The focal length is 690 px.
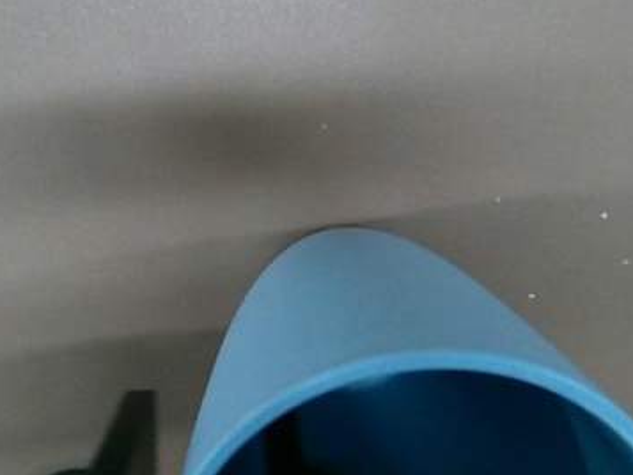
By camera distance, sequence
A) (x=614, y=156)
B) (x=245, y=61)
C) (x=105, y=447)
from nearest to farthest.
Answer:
(x=105, y=447) → (x=245, y=61) → (x=614, y=156)

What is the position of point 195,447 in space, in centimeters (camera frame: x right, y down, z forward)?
(-2.1, 3.6, 11.9)

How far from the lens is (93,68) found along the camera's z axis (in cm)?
18.3

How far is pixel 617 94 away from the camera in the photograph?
203 mm

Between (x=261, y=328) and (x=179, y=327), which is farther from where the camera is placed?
(x=179, y=327)

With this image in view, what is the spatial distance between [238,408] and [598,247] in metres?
0.14

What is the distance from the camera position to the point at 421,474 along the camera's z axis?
188mm

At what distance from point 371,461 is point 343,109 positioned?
0.324 feet

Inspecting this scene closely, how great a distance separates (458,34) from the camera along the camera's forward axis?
19.2 cm

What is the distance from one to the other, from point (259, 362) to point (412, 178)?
9.6cm

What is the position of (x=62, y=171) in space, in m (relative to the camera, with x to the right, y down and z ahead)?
(-0.073, -0.019, 0.191)

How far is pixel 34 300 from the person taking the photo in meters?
0.20

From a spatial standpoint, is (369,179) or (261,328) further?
(369,179)

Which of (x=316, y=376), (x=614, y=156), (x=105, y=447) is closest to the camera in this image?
(x=316, y=376)

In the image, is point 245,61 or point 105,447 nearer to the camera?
point 105,447

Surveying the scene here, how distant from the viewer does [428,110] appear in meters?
0.20

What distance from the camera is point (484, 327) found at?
0.12m

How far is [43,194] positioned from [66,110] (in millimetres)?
25

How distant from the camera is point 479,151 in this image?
203 mm

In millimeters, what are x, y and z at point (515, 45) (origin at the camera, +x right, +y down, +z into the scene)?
(56, -54, 195)

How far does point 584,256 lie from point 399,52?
8.4 cm

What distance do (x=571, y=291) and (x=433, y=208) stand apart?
5.1 cm

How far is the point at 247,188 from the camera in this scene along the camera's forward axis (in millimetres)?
198
